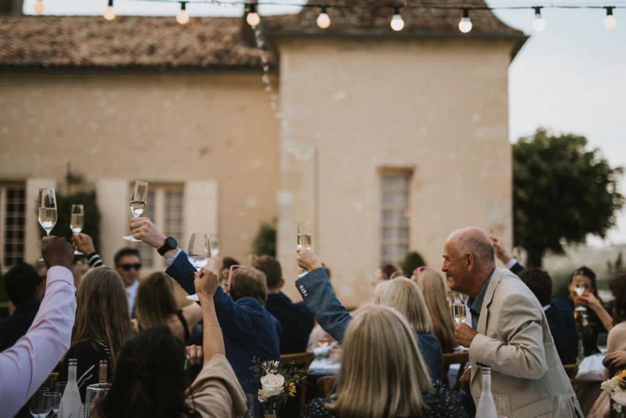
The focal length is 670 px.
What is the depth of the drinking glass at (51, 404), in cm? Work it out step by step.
Endpoints: (50, 391), (57, 416)
True span ≈ 12.1 cm
Span in pixels = √((57 - 50)² + (416 - 391)²) = 26 px
Depth = focal length · true span / span in pixels = 670 · 12.1 / 26 = 311.8 cm
